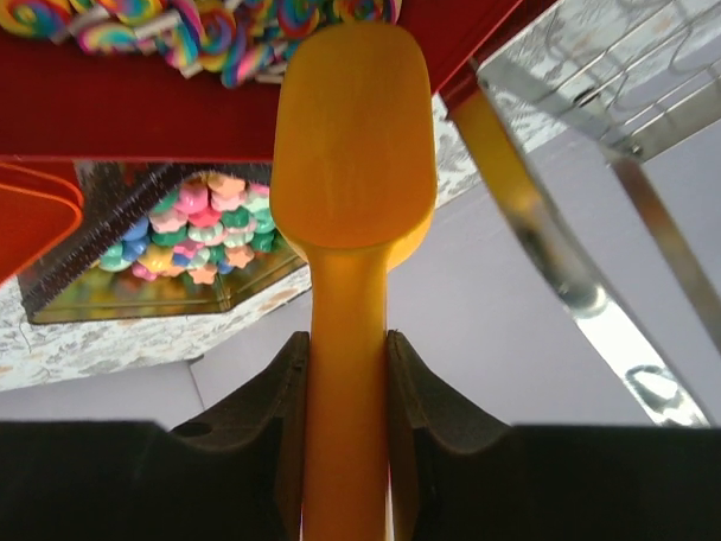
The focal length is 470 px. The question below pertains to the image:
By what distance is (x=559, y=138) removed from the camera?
0.510 m

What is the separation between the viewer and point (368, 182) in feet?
0.448

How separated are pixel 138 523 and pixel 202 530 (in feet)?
0.052

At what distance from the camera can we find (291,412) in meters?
0.086

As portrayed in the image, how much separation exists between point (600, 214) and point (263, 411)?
50.6 cm

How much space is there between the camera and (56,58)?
0.173m

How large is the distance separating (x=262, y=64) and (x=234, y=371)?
2.159ft

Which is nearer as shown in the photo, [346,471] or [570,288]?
[346,471]

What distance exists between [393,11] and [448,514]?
0.211 m

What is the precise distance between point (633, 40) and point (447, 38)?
237mm

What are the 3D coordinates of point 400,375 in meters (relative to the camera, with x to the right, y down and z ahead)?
(0.009, 0.023, 0.103)

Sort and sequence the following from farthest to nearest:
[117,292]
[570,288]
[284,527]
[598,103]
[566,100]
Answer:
1. [598,103]
2. [117,292]
3. [566,100]
4. [570,288]
5. [284,527]

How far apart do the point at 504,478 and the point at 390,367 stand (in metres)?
0.072

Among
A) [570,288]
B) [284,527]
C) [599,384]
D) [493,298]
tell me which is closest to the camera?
[284,527]

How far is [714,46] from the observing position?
0.380 meters

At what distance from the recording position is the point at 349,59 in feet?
0.483

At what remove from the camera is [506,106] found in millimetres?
379

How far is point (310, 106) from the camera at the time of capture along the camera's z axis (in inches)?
5.71

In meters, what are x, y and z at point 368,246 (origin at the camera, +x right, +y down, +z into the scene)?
(0.002, -0.007, 0.131)

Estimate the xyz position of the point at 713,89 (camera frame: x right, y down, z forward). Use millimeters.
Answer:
(280, -143, 372)

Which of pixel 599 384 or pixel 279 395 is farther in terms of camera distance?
pixel 599 384

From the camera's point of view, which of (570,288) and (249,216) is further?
(249,216)

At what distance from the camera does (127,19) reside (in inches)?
6.51
